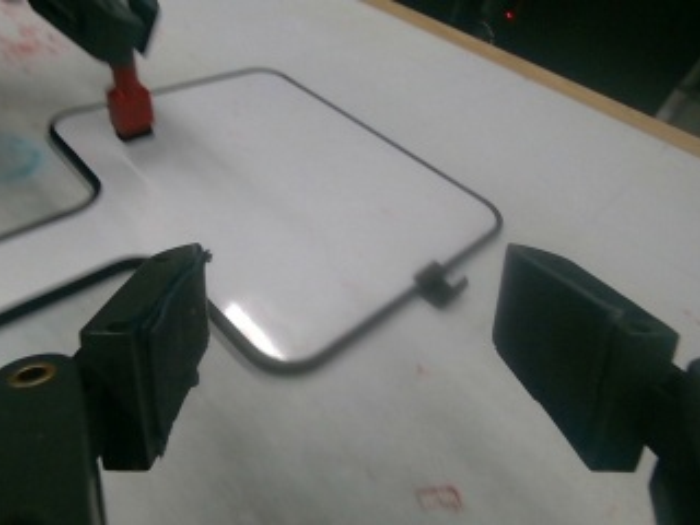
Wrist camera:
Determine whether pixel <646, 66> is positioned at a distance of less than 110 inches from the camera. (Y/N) Y
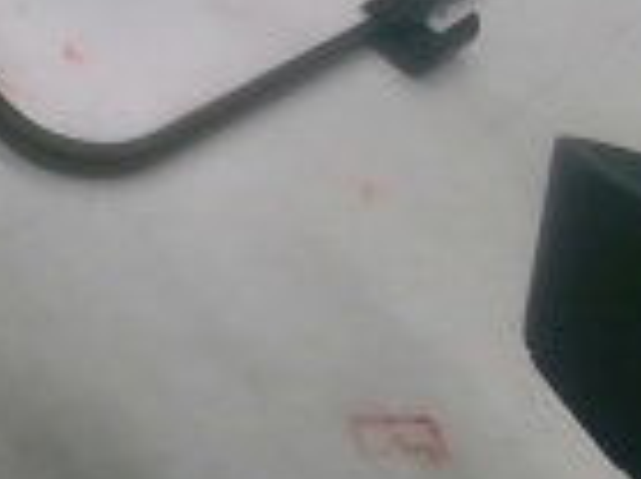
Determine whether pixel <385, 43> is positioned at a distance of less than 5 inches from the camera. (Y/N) N
